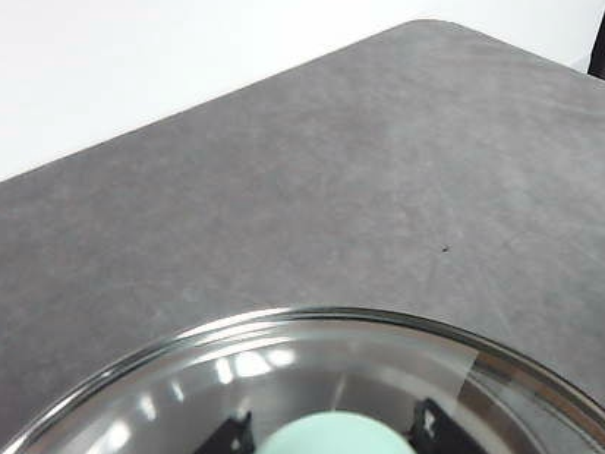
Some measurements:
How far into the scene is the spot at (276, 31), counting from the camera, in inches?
26.9 in
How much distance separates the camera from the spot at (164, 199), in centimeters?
53.0 cm
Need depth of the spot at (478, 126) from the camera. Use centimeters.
64.9 cm
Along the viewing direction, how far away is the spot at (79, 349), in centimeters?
40.7 cm
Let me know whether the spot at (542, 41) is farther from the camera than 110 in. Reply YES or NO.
NO
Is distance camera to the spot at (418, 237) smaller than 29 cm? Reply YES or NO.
NO
